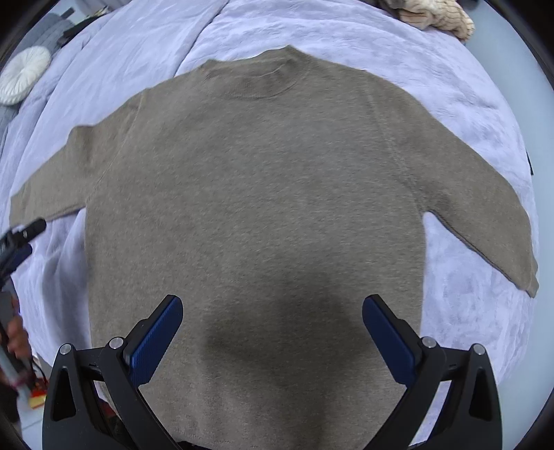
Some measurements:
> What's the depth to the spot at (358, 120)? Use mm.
Maybe 193 mm.
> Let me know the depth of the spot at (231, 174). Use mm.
Maybe 197 mm.
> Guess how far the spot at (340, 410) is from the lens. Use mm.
Somewhere near 151 mm.
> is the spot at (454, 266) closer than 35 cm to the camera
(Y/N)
Y.
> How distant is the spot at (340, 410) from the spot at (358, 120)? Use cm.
It comes to 30.1 cm.
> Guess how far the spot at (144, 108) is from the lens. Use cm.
Looks like 22.0 cm.
